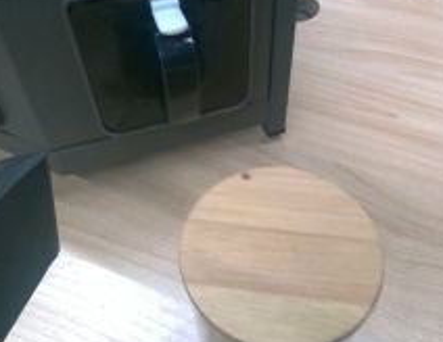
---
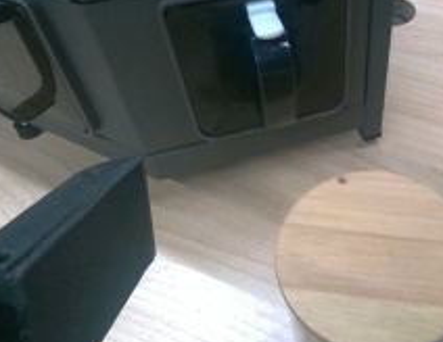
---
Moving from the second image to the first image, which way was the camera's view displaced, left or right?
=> Right.
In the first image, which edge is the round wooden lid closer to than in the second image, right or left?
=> Left.
